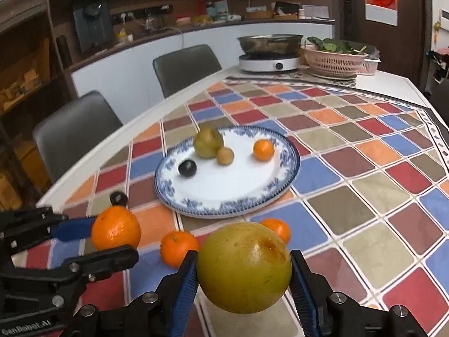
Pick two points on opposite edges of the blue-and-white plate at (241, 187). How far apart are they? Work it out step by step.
Real size ~ 21.3 cm
Edge pixels: (157, 194), (296, 150)
Size in pixels = sqrt((296 - 157)**2 + (194 - 150)**2) = 146 px
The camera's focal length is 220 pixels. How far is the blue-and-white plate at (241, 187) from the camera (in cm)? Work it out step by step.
Depth = focal length * real size / size in pixels = 220 * 21.3 / 146 = 32.1 cm
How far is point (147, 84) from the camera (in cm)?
107.2
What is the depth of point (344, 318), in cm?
6.2
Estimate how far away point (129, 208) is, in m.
0.29
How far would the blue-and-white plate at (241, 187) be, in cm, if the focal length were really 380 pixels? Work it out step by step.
Depth = focal length * real size / size in pixels = 380 * 21.3 / 146 = 55.4 cm
